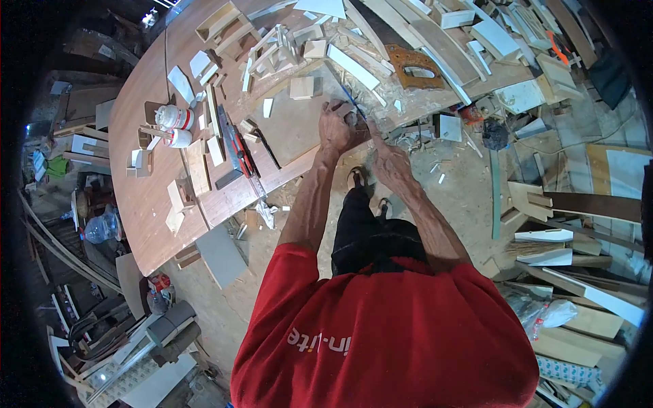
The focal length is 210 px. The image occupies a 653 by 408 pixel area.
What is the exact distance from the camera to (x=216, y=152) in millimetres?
539

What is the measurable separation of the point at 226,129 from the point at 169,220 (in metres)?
0.439

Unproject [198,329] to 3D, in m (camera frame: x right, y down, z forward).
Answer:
(-1.632, 1.390, 1.757)

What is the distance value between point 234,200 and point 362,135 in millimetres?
407

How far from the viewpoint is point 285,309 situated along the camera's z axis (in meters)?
0.233

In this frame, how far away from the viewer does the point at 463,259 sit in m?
0.325

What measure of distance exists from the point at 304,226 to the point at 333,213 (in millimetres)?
927

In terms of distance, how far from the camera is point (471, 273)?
1.008ft

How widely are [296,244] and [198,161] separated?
0.496 m

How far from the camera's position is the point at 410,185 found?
1.260 ft

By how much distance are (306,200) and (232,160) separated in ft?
1.085

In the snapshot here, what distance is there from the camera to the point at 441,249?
344 mm

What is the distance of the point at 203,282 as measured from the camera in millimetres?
1669

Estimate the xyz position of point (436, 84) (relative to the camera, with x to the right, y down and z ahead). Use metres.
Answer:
(0.234, -0.300, 0.391)

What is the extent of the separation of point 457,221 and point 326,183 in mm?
1139

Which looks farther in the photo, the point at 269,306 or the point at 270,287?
the point at 270,287

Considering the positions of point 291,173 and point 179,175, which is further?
point 179,175

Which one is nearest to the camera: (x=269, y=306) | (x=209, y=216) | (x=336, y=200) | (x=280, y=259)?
(x=269, y=306)

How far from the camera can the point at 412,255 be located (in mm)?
417

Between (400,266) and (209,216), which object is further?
(209,216)

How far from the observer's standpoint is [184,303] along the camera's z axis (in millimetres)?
1704

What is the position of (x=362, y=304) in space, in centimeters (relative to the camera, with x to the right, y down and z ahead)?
(3.1, 11.9, 24.9)

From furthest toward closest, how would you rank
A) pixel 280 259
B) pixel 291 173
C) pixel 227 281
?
pixel 227 281 → pixel 291 173 → pixel 280 259
